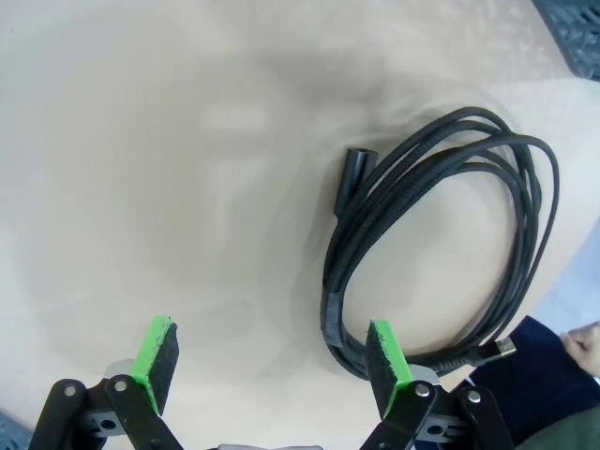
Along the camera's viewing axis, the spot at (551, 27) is 0.135 m out.
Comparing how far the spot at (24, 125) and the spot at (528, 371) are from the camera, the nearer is the spot at (24, 125).
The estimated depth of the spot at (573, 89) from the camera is 0.157 m.
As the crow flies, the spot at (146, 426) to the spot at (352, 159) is 0.124 m.
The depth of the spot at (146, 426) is 0.071 m.
